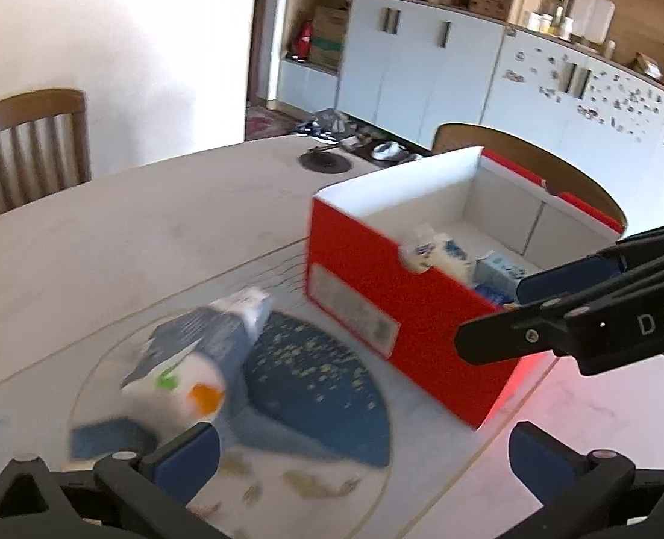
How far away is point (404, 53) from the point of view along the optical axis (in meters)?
2.288

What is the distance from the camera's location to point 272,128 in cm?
292.4

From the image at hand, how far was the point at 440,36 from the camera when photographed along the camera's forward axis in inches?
82.13

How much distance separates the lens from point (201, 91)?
1.306 meters

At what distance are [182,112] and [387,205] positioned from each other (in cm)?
108.3

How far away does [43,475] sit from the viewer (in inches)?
2.87

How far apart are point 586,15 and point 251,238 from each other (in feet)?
7.162

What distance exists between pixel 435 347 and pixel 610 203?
0.626 m

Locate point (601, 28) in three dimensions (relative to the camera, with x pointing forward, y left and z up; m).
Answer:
(1.682, -1.271, 1.231)

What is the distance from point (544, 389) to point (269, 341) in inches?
10.01

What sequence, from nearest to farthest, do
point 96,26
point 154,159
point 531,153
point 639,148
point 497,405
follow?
1. point 497,405
2. point 531,153
3. point 96,26
4. point 154,159
5. point 639,148

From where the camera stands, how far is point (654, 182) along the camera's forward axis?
1.543 metres

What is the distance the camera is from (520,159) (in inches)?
33.83

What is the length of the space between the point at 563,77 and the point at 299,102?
1.885m

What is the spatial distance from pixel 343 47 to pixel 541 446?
2.893m

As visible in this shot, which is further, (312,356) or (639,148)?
(639,148)

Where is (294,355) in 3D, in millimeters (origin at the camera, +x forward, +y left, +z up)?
(375, 32, -72)

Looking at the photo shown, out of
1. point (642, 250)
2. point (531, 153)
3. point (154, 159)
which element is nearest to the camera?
point (642, 250)

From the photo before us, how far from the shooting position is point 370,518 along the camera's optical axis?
263 mm

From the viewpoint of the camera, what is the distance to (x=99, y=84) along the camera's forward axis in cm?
105.7

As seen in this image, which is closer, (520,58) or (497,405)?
(497,405)

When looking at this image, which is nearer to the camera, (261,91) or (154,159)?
(154,159)

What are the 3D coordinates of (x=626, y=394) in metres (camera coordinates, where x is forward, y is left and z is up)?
(0.373, -0.298, -0.121)
